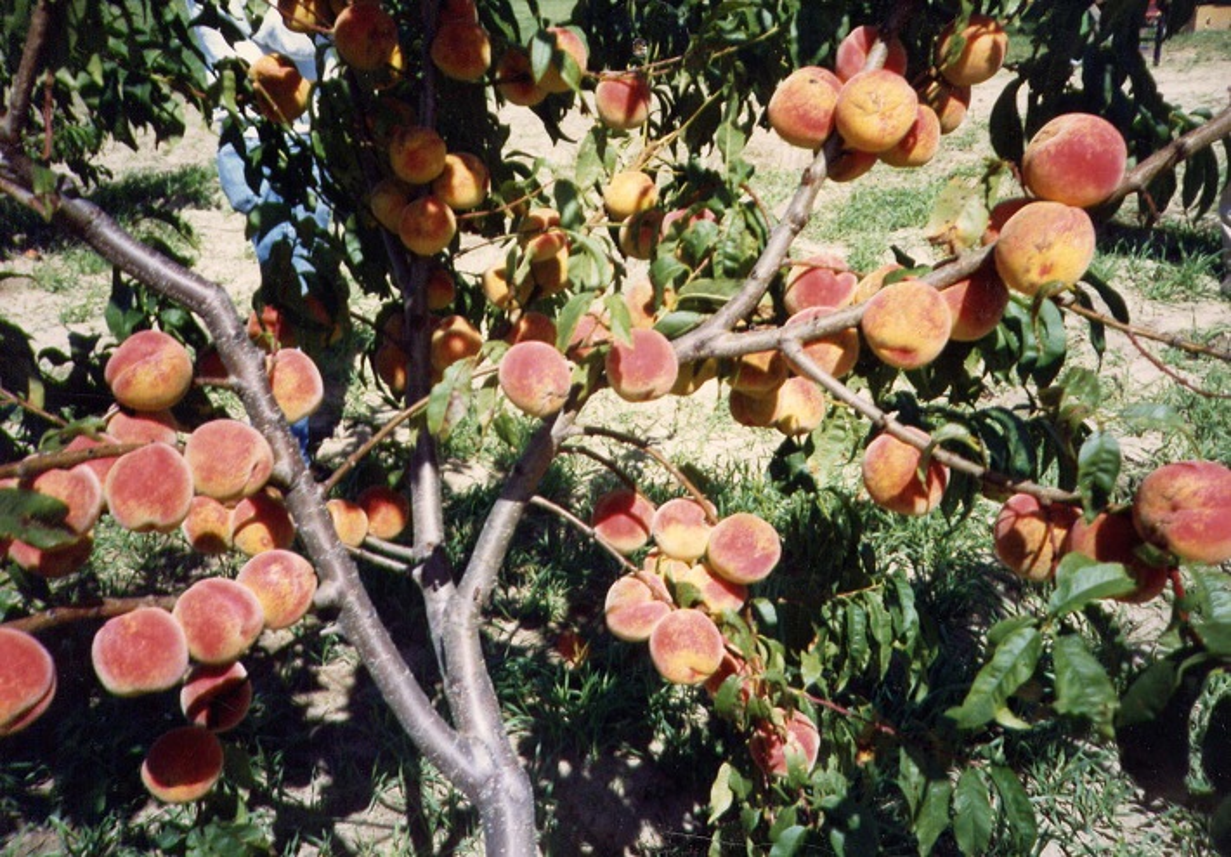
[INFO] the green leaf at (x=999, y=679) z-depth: 65.3 centimeters
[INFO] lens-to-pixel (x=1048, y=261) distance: 72.7 centimeters
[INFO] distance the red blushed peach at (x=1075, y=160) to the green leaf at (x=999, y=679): 37.2 centimeters
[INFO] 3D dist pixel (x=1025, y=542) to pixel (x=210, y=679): 67.9 centimeters
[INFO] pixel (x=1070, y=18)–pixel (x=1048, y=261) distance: 35.6 centimeters
